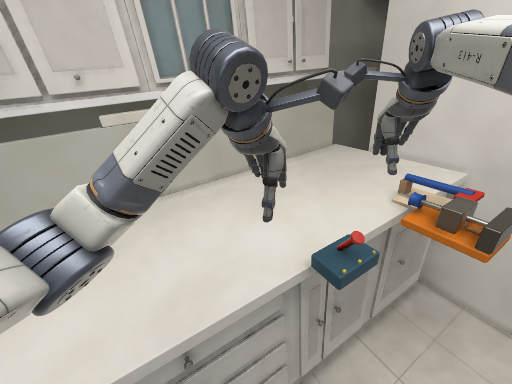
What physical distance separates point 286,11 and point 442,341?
2221mm

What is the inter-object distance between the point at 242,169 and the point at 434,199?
106.0 centimetres

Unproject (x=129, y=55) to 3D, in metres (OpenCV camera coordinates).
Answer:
(-0.625, -0.674, 1.092)

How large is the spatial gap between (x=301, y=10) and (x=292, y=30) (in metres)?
0.133

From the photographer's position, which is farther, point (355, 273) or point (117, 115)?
point (117, 115)

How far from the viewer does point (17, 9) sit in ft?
2.860

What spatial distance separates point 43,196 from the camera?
1.036 m

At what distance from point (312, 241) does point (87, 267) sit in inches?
29.21

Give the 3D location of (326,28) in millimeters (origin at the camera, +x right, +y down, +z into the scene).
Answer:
(507, -1176, 1591)

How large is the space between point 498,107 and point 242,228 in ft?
4.455

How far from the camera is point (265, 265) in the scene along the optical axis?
0.755 metres

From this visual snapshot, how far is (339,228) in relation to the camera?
35.16 inches

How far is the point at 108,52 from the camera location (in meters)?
1.047

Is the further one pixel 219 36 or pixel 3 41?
pixel 3 41

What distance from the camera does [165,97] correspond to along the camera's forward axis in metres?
0.207

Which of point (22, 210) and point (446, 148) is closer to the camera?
point (22, 210)

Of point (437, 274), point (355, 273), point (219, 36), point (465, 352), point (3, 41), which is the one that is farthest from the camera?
point (437, 274)

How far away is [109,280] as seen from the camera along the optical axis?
0.762 metres

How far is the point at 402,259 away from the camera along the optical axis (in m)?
1.269

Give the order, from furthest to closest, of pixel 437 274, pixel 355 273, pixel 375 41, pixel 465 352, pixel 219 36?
pixel 375 41, pixel 437 274, pixel 465 352, pixel 355 273, pixel 219 36

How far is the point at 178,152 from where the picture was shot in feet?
0.703

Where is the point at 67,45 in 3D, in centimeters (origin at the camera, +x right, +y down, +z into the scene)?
(-82.8, -64.3, 97.2)

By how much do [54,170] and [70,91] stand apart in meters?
0.375
